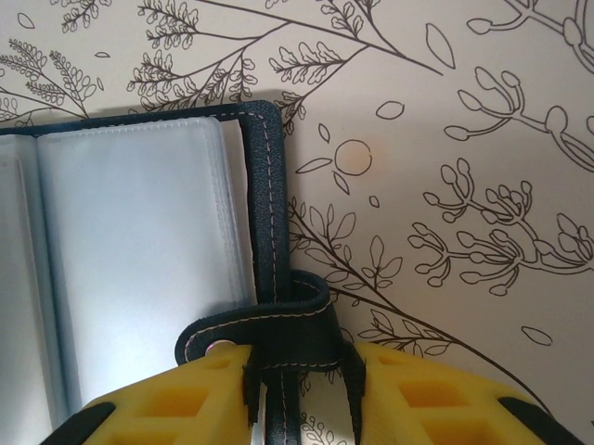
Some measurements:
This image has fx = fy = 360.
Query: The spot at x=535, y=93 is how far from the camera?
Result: Relative to the camera, the spot at x=535, y=93 sits at a depth of 7.7 centimetres.
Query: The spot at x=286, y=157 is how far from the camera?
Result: Relative to the camera, the spot at x=286, y=157 sits at a depth of 9.2 centimetres.
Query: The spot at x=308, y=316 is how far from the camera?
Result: Relative to the camera, the spot at x=308, y=316 sits at a depth of 8.5 centimetres.
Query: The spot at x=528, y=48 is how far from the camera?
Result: Relative to the camera, the spot at x=528, y=48 sits at a depth of 7.6 centimetres.
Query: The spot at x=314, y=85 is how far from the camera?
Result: Relative to the camera, the spot at x=314, y=85 sits at a depth of 8.8 centimetres.
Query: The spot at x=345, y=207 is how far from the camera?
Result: Relative to the camera, the spot at x=345, y=207 sits at a depth of 9.0 centimetres.
